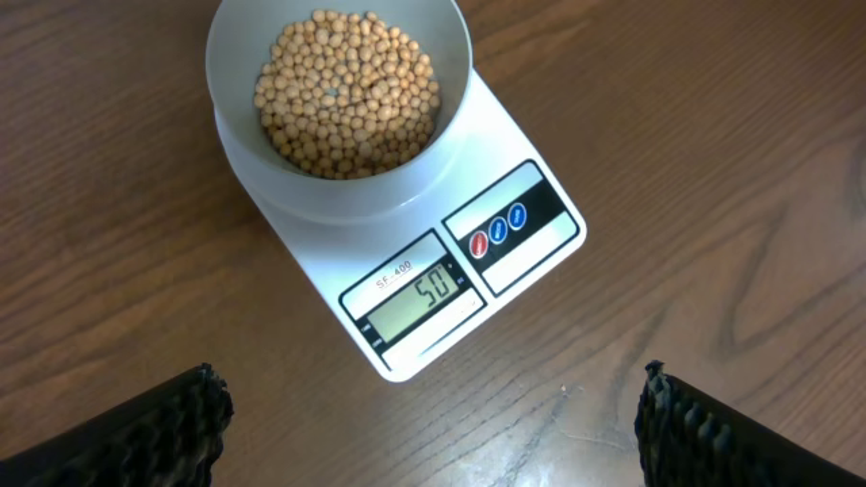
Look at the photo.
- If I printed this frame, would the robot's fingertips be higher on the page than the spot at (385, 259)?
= no
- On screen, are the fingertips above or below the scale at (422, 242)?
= below
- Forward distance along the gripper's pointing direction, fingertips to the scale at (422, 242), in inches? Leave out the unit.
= 6.1
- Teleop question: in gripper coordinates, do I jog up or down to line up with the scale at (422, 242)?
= down
